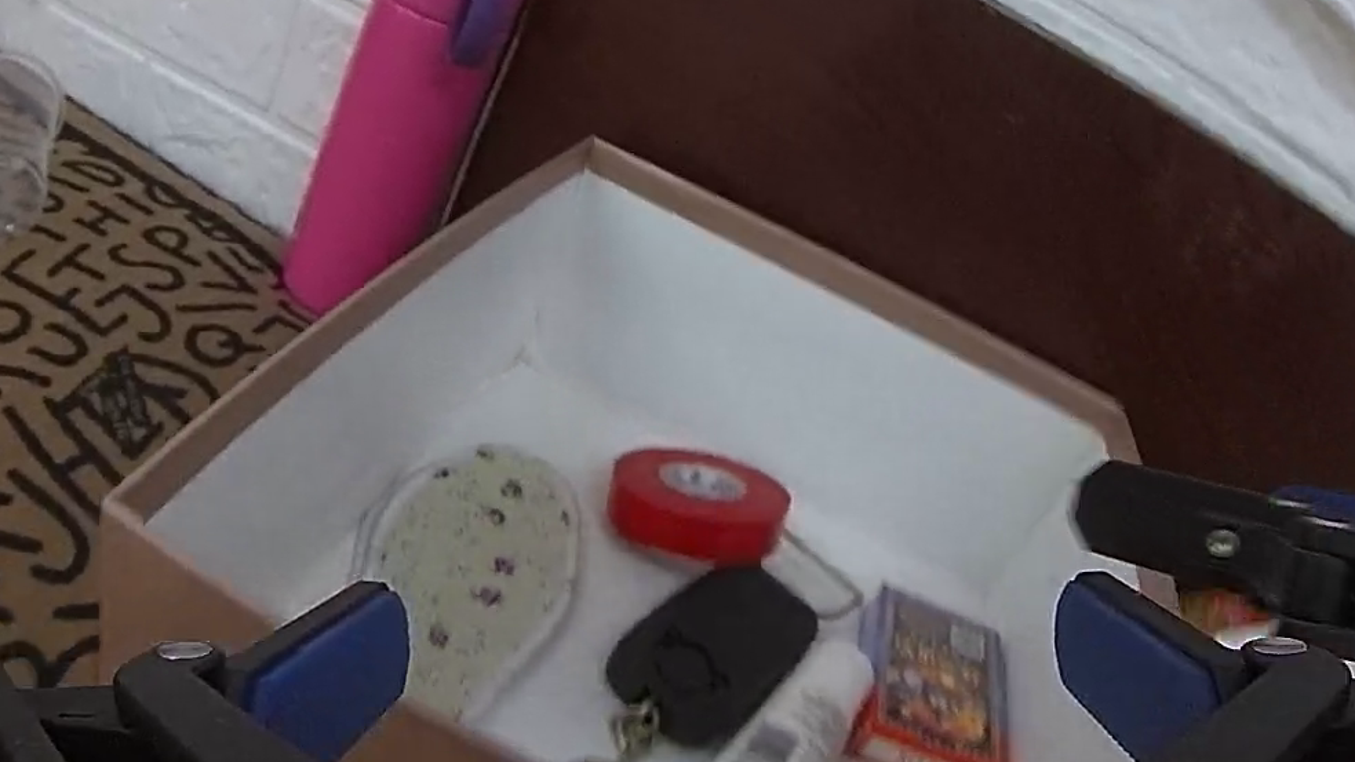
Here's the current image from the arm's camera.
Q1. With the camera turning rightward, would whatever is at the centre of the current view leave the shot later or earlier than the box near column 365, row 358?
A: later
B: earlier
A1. A: later

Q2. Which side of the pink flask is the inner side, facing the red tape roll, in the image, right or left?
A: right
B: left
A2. A: right

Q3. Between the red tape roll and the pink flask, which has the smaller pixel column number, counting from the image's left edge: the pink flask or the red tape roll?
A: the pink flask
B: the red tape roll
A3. A: the pink flask

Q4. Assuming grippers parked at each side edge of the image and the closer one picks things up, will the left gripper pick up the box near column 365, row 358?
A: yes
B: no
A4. A: yes

